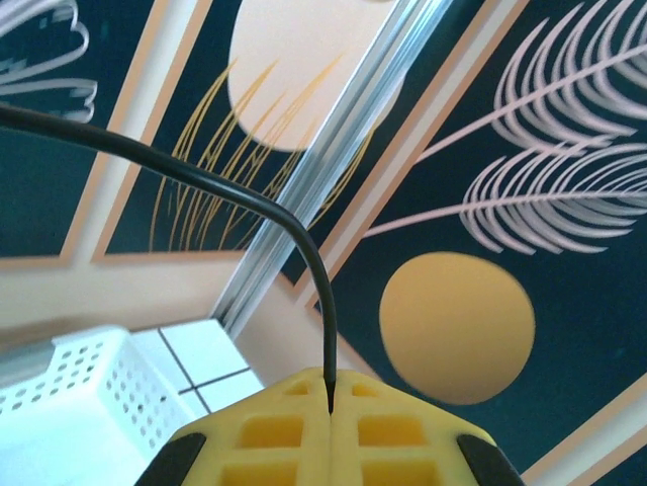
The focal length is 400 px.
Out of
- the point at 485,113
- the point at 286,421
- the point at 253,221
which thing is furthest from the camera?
the point at 253,221

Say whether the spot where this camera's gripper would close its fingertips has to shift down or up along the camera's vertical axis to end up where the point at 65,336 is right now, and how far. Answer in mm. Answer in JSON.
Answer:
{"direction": "down", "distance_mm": 45}

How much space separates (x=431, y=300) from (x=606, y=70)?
28.9 cm

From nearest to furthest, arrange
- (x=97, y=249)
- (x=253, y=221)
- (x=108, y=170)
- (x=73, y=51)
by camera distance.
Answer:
(x=73, y=51) → (x=108, y=170) → (x=97, y=249) → (x=253, y=221)

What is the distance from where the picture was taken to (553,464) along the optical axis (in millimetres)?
410

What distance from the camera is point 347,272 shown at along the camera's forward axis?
54.1 cm

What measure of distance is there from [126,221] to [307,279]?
10.14 inches

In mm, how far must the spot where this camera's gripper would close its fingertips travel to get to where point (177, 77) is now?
328

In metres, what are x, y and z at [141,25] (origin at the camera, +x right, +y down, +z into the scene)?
(-0.134, -0.163, 0.294)

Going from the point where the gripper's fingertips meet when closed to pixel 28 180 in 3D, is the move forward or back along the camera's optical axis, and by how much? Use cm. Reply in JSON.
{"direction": "forward", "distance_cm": 21.8}

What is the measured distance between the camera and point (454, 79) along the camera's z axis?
0.458m

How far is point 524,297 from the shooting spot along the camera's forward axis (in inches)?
16.68

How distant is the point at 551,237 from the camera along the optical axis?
40.8cm

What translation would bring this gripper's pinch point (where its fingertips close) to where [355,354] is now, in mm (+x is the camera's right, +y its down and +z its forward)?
(44, 112, 440)

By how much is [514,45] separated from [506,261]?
23.1 cm

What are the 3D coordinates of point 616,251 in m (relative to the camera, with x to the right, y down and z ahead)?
(0.281, 0.006, 0.377)

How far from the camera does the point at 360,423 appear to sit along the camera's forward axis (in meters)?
0.069

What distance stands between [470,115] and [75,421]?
1.681 ft

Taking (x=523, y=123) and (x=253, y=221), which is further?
(x=253, y=221)

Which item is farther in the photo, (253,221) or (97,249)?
(253,221)

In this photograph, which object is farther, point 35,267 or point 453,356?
point 453,356

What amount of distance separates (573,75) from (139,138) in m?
0.420

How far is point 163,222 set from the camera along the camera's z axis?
437 mm

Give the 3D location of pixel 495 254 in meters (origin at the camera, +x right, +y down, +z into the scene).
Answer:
(0.192, 0.010, 0.438)

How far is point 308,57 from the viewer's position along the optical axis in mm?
423

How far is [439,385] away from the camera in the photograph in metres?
0.474

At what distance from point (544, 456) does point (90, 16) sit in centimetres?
56.0
